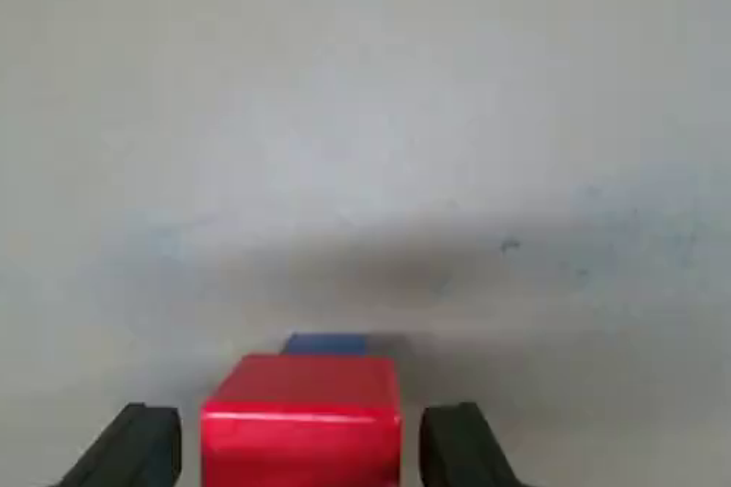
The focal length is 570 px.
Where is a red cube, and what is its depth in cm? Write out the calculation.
Position in the image: (301, 430)
Edge pixels: (202, 469), (399, 469)
Size in the image = 399 − 202 = 197 px
Actual size ≈ 4.5 cm
Distance = focal length × actual size / size in the image = 570 × 4.5 / 197 = 13.0 cm
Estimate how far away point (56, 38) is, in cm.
24.6
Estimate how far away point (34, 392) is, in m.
0.253
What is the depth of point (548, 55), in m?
0.232
